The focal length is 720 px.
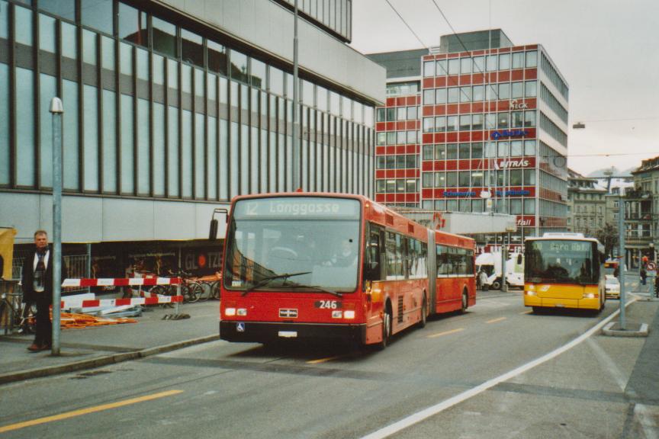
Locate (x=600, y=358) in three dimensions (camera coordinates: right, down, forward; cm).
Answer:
(483, 248, 1280)

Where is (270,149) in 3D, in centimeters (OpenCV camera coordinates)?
(-294, -351, 3575)

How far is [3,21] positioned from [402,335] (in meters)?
14.6

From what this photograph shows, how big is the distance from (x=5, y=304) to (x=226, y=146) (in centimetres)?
1899

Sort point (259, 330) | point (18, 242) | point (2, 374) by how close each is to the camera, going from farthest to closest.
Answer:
point (18, 242) > point (259, 330) > point (2, 374)

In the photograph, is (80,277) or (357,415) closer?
(357,415)

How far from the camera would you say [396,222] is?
15141 mm

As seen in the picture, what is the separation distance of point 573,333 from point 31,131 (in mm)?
16639

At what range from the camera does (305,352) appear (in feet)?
42.6

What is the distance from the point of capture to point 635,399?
29.3 ft

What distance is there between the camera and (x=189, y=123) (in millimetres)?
29531

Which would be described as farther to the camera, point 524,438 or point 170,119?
point 170,119

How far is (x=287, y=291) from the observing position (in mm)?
11773

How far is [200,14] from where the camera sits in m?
29.2

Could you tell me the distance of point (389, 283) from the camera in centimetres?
1415

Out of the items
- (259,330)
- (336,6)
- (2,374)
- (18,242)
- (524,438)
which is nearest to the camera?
(524,438)

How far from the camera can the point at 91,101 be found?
24.2 metres

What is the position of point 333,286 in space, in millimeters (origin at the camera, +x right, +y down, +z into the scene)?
(68, 1101, 11727)

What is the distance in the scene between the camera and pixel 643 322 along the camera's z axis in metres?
22.0

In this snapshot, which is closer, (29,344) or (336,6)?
(29,344)

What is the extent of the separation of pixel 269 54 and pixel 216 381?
26971mm

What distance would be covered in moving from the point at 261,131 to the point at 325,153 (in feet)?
23.0

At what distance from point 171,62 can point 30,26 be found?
23.6ft
